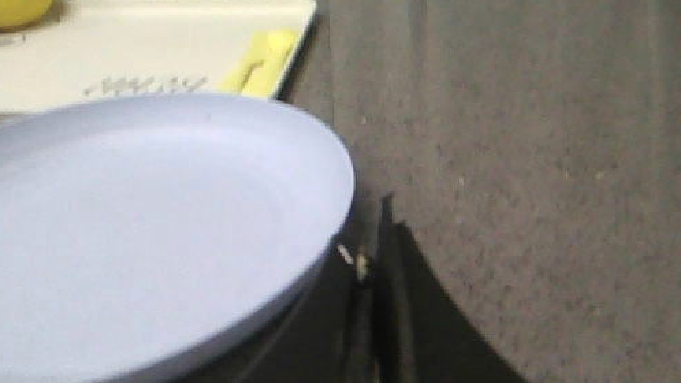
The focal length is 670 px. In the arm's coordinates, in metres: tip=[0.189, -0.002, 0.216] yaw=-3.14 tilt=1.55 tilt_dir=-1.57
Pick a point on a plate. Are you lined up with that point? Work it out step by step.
Plate: at (119, 238)
Where the gripper would land, going straight down: below the picture
Error right in the picture ≈ -0.129 m
Error up in the picture ≈ 0.181 m
Picture right, in the arm's axes = (cos(yaw), sin(yaw)) = (cos(-3.14), sin(-3.14)) = (-1.000, -0.002)
Picture up, in the arm's axes = (-sin(yaw), cos(yaw)) = (0.002, -1.000)
Move = error right * picture right + error up * picture up = -0.129 * (-1.000, -0.002) + 0.181 * (0.002, -1.000) = (0.129, -0.181) m
Goal = tip + move = (0.189, -0.002) + (0.129, -0.181) = (0.318, -0.183) m
Length of the move = sqrt(0.129^2 + (-0.181)^2) = 0.222 m
Lined up (within 0.02 m)? 0.222 >= 0.02, so no
